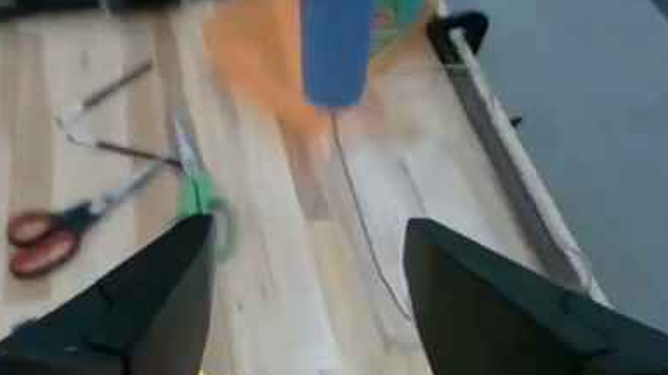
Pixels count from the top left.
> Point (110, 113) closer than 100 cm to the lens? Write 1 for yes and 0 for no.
1
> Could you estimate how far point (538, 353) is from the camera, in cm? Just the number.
6.9
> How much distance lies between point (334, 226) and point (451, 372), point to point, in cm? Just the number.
51.9
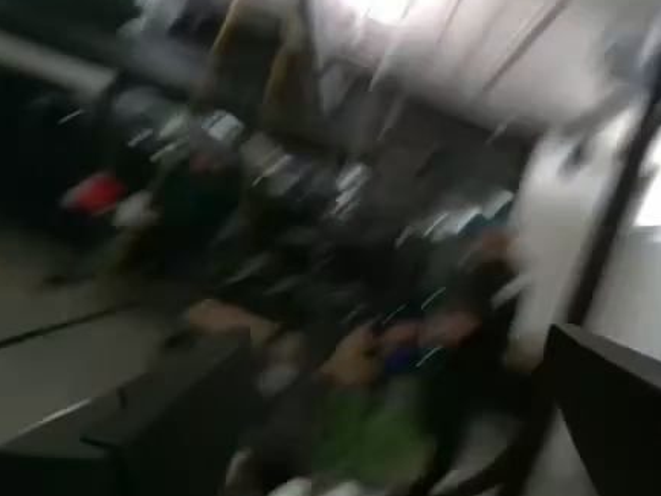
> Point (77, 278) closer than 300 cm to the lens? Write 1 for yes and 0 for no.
0
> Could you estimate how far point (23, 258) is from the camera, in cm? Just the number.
428.6
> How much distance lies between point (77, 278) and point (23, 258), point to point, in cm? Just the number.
47.2
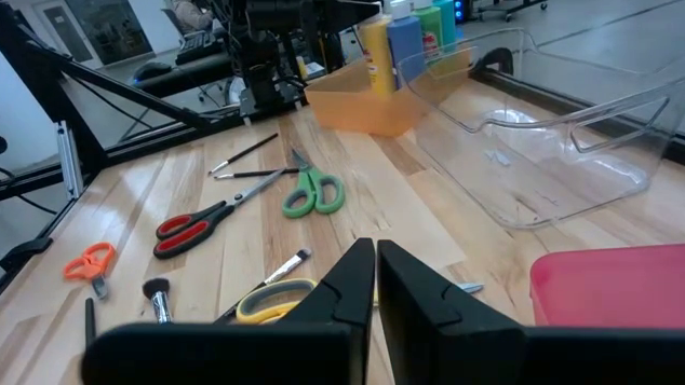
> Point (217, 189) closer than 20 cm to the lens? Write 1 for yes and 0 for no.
0
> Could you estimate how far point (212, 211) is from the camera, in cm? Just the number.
44.1
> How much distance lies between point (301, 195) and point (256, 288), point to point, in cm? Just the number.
14.5
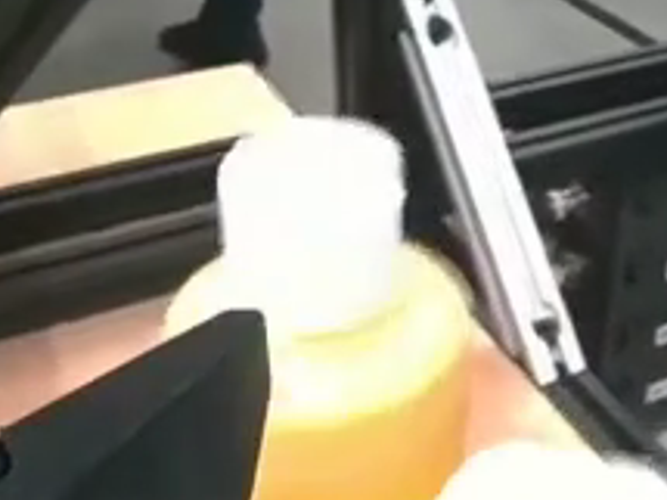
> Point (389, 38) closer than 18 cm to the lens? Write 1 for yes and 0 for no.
0
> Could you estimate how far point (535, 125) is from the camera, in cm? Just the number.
48.9
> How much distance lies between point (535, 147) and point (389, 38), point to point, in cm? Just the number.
10.1
